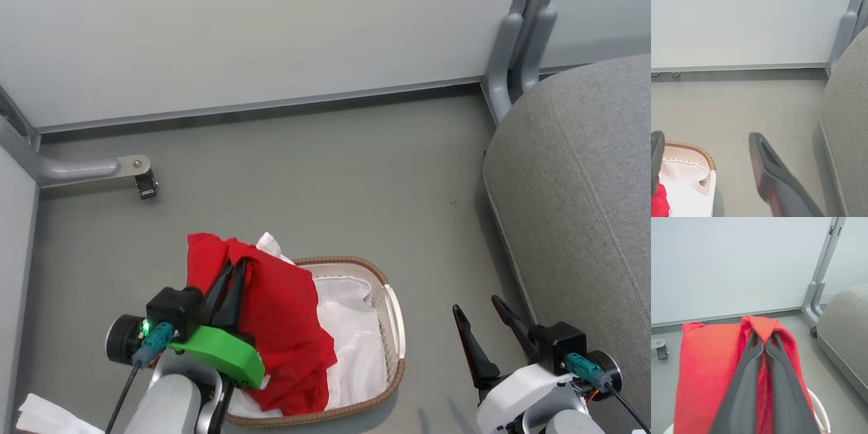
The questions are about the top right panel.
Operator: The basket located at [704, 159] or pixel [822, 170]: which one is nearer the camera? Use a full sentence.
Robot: Looking at the basket located at [704, 159] and pixel [822, 170], what sits nearer the lens is the basket located at [704, 159].
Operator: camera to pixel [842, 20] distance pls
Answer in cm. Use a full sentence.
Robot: The distance between the lens and pixel [842, 20] is 66.2 cm.
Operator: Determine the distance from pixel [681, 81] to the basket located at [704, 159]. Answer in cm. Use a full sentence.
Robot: The Euclidean distance from pixel [681, 81] to the basket located at [704, 159] measures 49.4 cm.
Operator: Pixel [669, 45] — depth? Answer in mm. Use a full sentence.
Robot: Looking through the camera, pixel [669, 45] is about 675 mm away.
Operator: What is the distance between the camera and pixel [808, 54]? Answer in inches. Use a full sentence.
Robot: The depth of pixel [808, 54] is 29.0 in.
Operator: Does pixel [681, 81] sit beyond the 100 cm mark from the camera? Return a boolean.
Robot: false
